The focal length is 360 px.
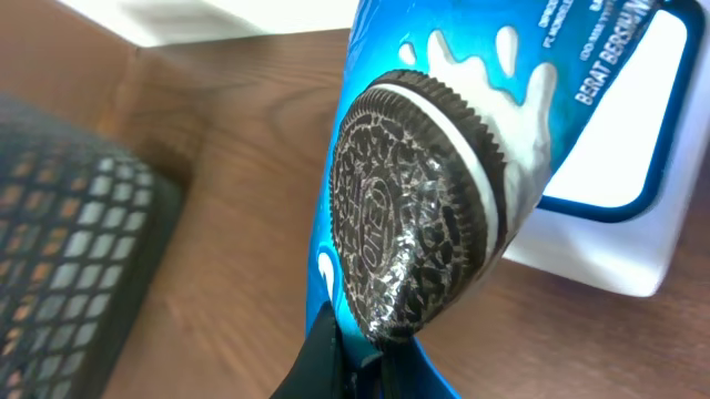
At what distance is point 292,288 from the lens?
1.023ft

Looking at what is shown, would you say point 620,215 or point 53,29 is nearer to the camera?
point 620,215

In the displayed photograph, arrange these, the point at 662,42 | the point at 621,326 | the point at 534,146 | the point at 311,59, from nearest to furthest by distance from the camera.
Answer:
the point at 534,146 → the point at 662,42 → the point at 621,326 → the point at 311,59

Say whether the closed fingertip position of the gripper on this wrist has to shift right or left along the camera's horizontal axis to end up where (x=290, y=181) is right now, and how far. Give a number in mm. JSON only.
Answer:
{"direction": "left", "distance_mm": 59}

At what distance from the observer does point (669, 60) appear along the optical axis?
0.125m

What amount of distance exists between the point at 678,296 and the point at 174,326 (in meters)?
0.431

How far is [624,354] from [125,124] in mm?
753

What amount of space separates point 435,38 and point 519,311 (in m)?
0.189

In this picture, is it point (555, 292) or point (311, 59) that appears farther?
point (311, 59)

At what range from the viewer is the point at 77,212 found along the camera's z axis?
36.1cm

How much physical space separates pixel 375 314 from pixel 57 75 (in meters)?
0.823

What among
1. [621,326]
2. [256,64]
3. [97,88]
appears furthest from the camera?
[97,88]

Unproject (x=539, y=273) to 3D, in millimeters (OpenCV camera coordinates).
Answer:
(108, 43, 205)

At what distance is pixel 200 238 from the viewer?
0.413 meters

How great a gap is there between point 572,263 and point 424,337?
0.356 ft

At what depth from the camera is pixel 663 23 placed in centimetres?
12.6

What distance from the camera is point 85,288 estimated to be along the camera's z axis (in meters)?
0.388

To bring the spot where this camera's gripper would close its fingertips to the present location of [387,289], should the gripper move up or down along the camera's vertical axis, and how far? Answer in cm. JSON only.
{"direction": "up", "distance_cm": 1.9}

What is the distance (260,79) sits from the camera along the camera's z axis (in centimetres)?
42.8

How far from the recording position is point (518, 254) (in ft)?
0.628

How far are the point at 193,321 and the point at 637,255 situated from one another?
0.386m

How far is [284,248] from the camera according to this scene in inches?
12.99

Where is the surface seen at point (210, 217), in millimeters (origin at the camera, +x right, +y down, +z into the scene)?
(-163, 23, 414)

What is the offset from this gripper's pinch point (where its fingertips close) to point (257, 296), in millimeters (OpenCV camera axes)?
(-87, 57, 239)

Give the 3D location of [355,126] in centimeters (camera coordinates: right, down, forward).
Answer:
(0.1, -1.5, 7.5)

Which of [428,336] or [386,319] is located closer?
[386,319]

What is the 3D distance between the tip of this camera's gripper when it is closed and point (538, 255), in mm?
122
